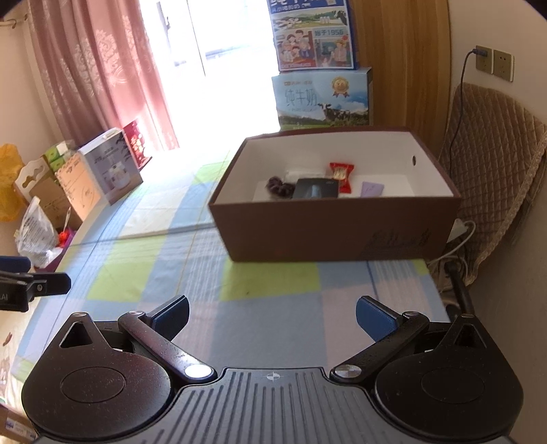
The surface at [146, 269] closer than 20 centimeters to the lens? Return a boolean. False
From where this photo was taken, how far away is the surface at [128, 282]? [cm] 41.3
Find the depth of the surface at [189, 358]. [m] 0.063
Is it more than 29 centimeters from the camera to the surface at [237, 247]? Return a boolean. True
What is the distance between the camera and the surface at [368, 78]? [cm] 51.9
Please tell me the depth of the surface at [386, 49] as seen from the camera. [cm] 58.8
